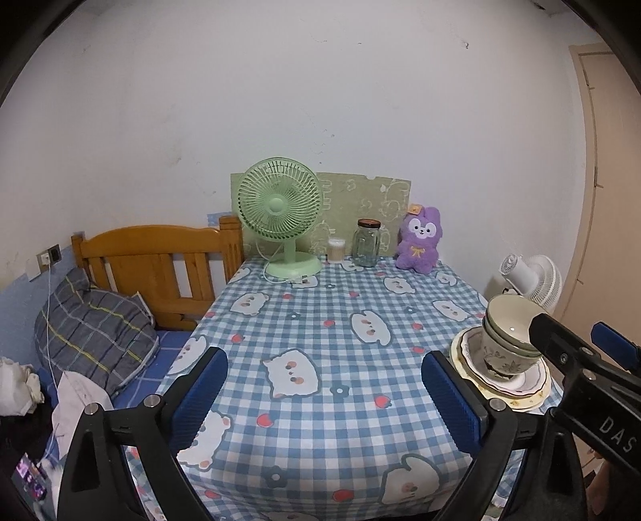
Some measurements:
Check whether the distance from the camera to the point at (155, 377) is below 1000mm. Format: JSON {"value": true}
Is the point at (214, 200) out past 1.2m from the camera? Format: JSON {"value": false}
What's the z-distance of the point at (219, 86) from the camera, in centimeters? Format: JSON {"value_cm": 56.8}
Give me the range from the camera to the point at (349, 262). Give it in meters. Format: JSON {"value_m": 0.785}
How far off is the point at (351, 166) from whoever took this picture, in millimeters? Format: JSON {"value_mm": 714}
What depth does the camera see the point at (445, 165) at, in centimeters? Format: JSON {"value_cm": 70.4}
